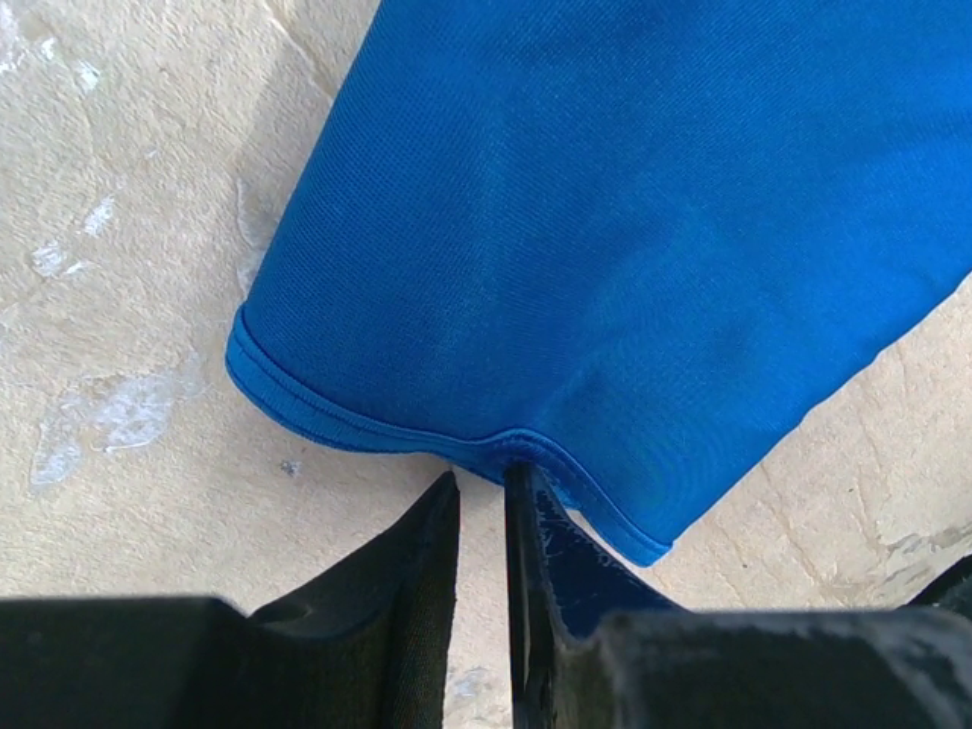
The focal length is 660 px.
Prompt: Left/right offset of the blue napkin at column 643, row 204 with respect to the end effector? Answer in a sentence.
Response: The left-right offset of the blue napkin at column 643, row 204 with respect to the end effector is 2.9 cm right.

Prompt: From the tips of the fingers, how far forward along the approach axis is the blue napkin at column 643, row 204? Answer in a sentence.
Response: Depth-wise, along the approach, the blue napkin at column 643, row 204 lies in front of the fingers by 2.2 cm.

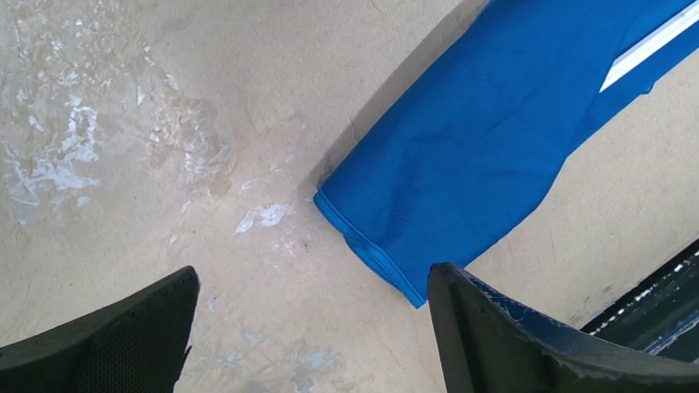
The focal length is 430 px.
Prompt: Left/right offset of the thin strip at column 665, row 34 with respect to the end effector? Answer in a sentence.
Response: The left-right offset of the thin strip at column 665, row 34 with respect to the end effector is 18.8 cm right.

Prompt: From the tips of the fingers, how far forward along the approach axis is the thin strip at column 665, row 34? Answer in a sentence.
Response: Depth-wise, along the approach, the thin strip at column 665, row 34 lies in front of the fingers by 14.6 cm.

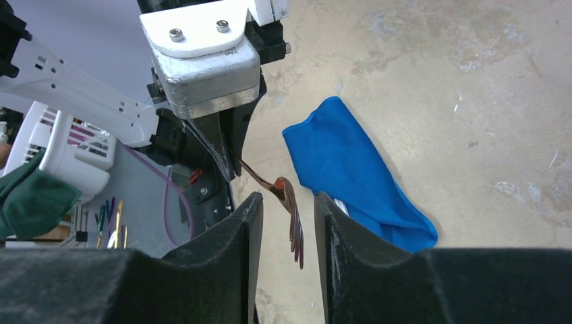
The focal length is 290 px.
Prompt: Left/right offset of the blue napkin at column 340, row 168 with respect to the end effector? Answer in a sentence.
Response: The left-right offset of the blue napkin at column 340, row 168 with respect to the end effector is 6.8 cm right.

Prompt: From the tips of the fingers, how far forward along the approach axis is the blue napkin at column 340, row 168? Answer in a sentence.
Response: Depth-wise, along the approach, the blue napkin at column 340, row 168 lies in front of the fingers by 16.7 cm.

